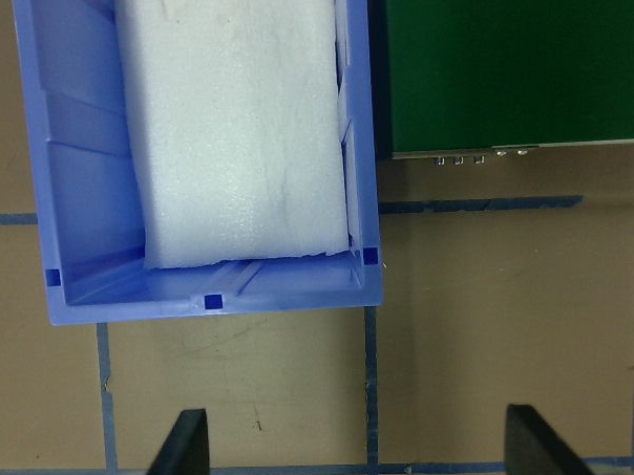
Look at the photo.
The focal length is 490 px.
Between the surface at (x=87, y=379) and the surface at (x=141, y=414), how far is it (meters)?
0.059 m.

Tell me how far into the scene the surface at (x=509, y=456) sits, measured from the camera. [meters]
0.141 m.

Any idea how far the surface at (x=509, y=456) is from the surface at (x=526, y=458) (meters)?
0.013 m.

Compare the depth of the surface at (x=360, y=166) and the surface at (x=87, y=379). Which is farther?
The surface at (x=87, y=379).

